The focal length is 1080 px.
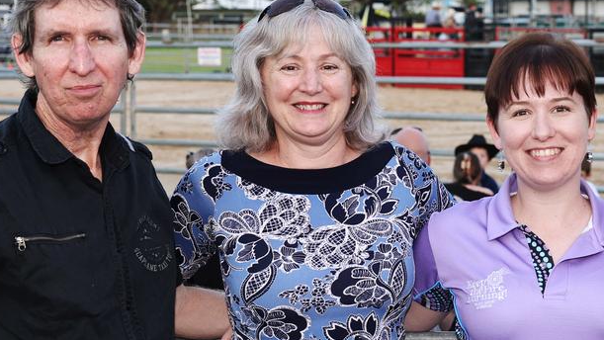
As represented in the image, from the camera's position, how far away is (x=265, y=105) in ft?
8.33

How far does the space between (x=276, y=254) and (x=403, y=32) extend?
87.7 feet

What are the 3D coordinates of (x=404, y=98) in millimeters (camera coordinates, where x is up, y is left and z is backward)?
(1736, -2486, -26137)

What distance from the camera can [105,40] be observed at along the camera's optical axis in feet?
7.36

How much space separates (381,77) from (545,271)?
21893mm

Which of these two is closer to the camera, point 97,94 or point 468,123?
point 97,94

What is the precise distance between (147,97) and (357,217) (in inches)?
1085

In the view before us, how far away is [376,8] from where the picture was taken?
30360 mm

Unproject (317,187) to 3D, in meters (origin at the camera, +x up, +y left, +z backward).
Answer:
(-0.04, -0.04, -2.44)

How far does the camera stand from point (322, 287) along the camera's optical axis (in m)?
2.32

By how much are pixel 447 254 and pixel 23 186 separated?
887 millimetres

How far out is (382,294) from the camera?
2.35 metres

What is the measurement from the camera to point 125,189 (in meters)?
2.28

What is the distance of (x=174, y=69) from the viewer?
41148 millimetres

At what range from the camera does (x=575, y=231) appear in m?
2.30

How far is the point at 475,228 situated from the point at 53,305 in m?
0.90

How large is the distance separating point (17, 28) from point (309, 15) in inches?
25.0

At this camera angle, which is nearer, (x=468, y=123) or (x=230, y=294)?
(x=230, y=294)

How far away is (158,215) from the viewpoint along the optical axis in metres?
2.33

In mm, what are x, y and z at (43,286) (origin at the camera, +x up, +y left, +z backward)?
(-216, 474, -2066)
